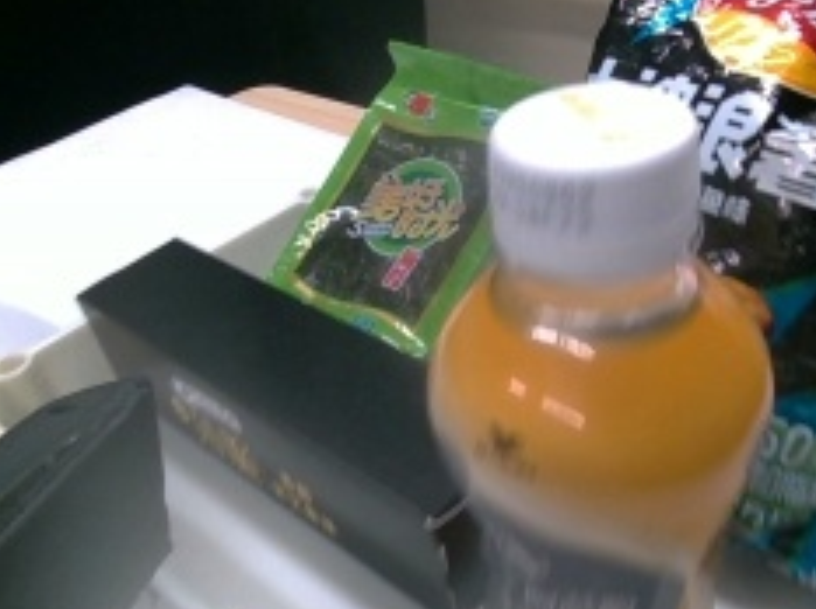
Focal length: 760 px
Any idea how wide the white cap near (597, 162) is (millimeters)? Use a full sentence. Edge to edge, the white cap near (597, 162) spans 31 mm.
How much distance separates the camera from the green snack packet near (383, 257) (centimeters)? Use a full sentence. The camera sees the green snack packet near (383, 257) at a depth of 34.0 cm.
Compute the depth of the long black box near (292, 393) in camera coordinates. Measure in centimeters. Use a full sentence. The camera is separated from the long black box near (292, 393) by 24.2 cm.
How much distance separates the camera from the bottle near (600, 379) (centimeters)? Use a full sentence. The estimated depth of the bottle near (600, 379) from the camera is 11.9 cm.
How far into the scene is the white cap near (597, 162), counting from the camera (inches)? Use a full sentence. From the viewpoint of this photo, the white cap near (597, 162) is 4.1 in away.
